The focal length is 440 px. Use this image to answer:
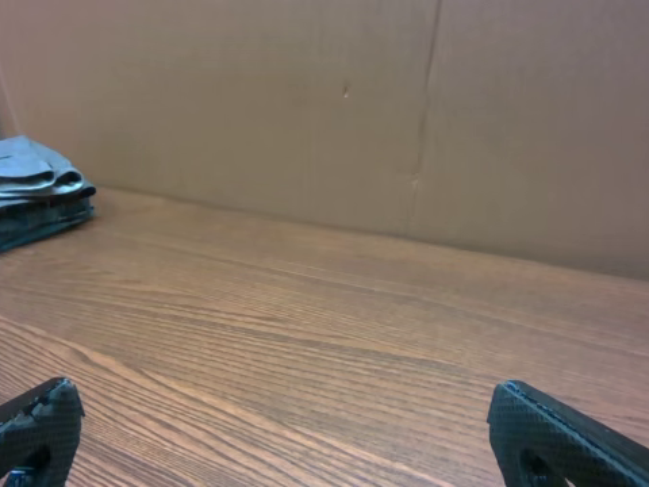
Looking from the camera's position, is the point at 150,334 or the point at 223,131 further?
the point at 223,131

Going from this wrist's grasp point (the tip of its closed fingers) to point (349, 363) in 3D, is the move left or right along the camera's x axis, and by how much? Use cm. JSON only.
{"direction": "right", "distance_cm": 3.1}

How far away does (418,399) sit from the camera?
35.9cm

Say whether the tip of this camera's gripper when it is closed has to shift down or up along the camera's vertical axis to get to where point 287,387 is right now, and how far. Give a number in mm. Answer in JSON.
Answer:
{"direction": "down", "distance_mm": 85}

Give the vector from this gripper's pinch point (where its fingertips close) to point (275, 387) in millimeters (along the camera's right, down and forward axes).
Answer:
(-32, 85, 268)

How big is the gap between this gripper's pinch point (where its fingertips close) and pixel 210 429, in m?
0.257

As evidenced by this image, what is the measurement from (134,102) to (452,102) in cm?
50.3

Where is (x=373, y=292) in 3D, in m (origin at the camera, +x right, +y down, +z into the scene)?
(0.055, 0.056, 0.508)

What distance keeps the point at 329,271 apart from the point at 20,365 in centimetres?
34.0

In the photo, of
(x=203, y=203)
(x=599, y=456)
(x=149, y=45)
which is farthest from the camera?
(x=203, y=203)

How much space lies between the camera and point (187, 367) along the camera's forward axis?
0.376 m

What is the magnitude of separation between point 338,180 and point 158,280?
288mm

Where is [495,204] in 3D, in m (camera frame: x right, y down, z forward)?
(0.219, -0.050, 0.586)

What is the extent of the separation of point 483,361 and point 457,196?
25.5 cm

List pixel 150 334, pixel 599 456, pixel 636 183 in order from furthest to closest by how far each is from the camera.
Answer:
pixel 636 183 > pixel 150 334 > pixel 599 456

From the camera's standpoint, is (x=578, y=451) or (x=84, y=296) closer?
(x=578, y=451)

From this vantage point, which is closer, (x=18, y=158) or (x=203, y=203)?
(x=18, y=158)

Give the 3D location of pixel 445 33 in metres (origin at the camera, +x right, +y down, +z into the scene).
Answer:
(0.137, -0.240, 0.510)

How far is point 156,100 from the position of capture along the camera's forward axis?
68.8cm

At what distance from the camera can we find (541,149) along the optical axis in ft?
1.764

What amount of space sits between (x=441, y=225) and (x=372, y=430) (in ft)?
1.178

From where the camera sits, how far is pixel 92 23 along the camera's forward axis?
66.8 centimetres

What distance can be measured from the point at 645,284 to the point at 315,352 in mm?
418

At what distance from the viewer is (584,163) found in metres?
0.531

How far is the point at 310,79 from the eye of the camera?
23.00 inches

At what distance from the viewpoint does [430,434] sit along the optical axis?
0.329 metres

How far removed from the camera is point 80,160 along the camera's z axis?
0.823m
